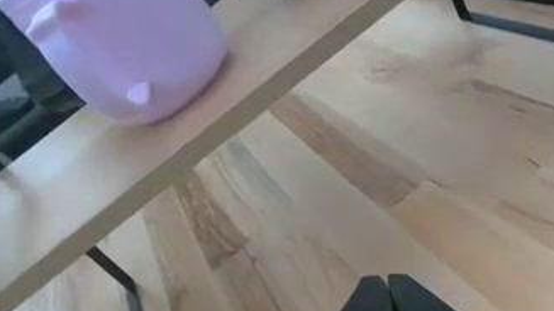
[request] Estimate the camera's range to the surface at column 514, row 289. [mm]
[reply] The depth of the surface at column 514, row 289 is 275 millimetres.
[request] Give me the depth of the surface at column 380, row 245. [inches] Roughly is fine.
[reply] From the lens, the surface at column 380, row 245 is about 14 inches away.
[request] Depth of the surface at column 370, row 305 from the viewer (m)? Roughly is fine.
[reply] The z-distance from the camera to the surface at column 370, row 305 is 0.09 metres.
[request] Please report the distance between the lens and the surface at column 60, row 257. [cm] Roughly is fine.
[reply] Relative to the camera, the surface at column 60, row 257 sits at a depth of 27 centimetres.
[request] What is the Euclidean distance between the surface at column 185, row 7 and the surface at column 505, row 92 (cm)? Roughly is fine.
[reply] The Euclidean distance from the surface at column 185, row 7 to the surface at column 505, row 92 measures 24 centimetres.
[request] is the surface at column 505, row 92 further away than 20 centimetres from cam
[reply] Yes.
